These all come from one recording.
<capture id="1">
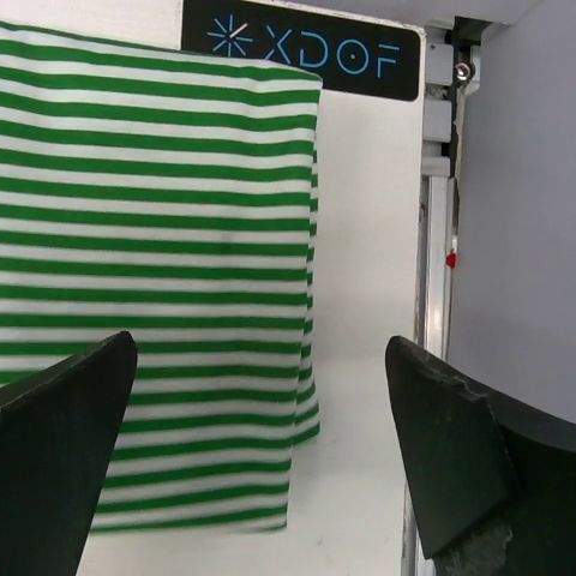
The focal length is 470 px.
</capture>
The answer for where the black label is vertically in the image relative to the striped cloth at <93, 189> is up.
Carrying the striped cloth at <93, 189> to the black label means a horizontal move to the right in the frame.
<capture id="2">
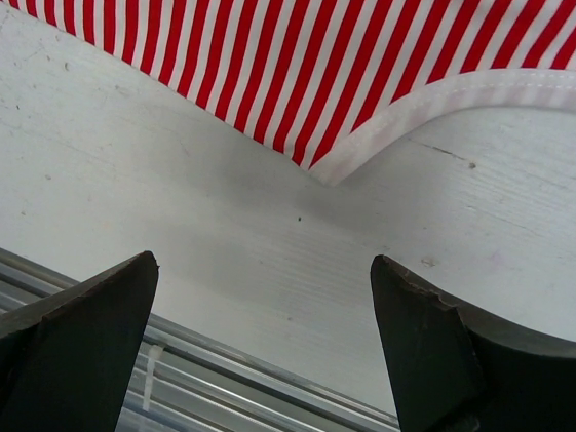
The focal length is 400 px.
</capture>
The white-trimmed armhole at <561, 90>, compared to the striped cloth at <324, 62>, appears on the right side in the image.
